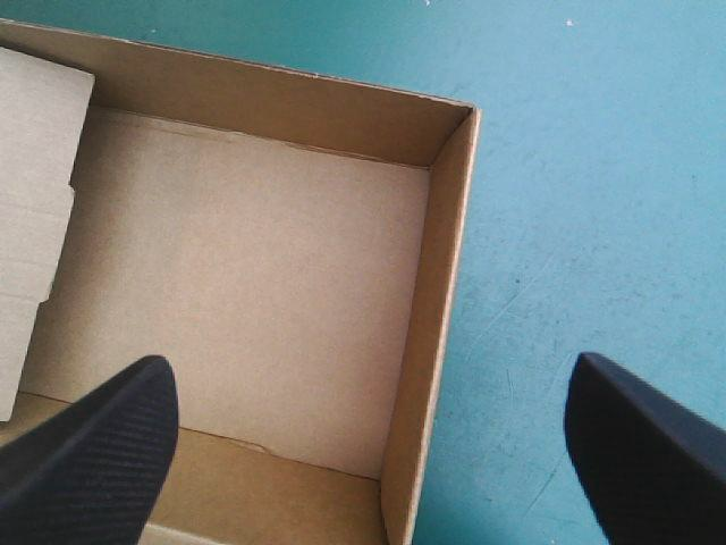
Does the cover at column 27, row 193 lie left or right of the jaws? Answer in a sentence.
The cover at column 27, row 193 is positioned to the gripper's left.
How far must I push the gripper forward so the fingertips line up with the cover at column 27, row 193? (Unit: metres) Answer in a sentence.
The approach depth from the fingertips to the cover at column 27, row 193 is about 0.158 m.
